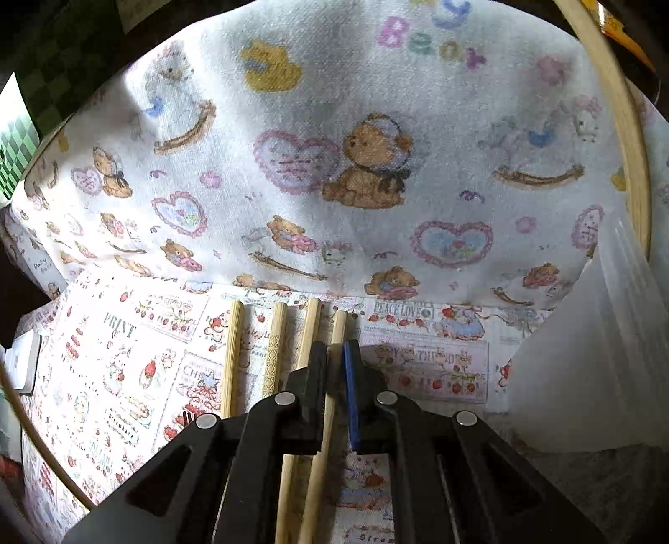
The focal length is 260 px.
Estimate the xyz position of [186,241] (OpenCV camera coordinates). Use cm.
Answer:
(-7.9, -2.2, 12.0)

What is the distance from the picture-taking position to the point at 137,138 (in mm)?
66

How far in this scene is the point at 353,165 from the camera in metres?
0.073

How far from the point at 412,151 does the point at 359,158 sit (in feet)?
0.052

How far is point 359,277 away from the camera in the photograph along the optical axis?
0.121 meters

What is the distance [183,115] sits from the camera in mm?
60

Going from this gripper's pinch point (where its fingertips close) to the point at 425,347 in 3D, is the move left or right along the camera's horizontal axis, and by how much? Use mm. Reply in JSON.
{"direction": "right", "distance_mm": 43}

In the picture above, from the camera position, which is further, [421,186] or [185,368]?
[185,368]

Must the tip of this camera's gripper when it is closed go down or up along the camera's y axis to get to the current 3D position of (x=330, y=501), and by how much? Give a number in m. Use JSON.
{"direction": "down", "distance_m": 0.062}

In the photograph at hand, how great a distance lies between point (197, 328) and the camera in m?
0.136

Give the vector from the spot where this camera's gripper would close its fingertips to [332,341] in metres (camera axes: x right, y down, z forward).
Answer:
(-0.002, -0.008, -0.009)

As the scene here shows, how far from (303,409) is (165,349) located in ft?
0.345

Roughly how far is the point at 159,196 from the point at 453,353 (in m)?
0.158

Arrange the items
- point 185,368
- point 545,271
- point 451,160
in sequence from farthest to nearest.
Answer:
point 185,368 > point 545,271 > point 451,160

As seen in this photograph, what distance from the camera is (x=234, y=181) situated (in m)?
0.084

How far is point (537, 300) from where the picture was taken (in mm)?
111

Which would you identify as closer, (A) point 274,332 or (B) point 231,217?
(B) point 231,217

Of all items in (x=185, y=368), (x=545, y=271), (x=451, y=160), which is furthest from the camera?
(x=185, y=368)

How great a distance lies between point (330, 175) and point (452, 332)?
3.76 inches

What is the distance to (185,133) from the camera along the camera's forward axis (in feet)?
0.217

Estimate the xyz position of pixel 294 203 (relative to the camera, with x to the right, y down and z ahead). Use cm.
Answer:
(-1.4, -2.8, 8.9)

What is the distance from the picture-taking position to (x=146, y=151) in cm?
7.2

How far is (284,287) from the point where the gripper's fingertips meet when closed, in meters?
0.045

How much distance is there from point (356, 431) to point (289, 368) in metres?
0.055

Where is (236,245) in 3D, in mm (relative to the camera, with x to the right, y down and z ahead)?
(-47, -17, 116)

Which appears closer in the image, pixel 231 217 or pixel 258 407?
pixel 258 407
